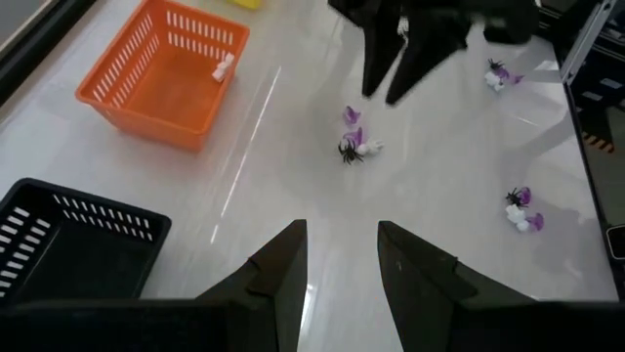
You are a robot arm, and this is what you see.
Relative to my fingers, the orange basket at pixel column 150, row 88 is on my left.
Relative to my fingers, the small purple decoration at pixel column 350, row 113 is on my right.
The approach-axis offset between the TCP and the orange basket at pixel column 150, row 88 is 26.3 cm.
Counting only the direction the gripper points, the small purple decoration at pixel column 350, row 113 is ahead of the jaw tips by 31.0 cm.
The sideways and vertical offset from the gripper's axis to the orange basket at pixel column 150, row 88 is 19.2 cm left and 3.1 cm up.
